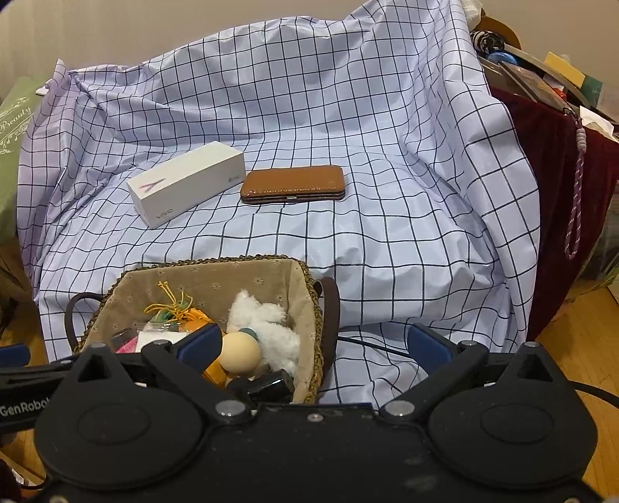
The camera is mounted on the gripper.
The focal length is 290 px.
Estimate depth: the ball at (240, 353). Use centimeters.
~22.9 cm
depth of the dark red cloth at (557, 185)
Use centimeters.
~23.8 cm
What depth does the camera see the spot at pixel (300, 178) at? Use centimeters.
~41.9 cm
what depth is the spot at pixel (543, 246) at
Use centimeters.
~27.7 cm
